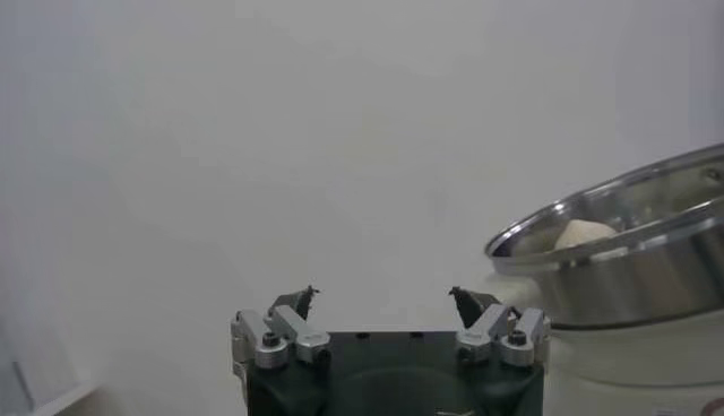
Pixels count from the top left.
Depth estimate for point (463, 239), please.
67.7 cm
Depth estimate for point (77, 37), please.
61.9 cm
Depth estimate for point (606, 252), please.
28.6 cm
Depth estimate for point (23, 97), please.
62.0 cm
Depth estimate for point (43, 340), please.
63.9 cm
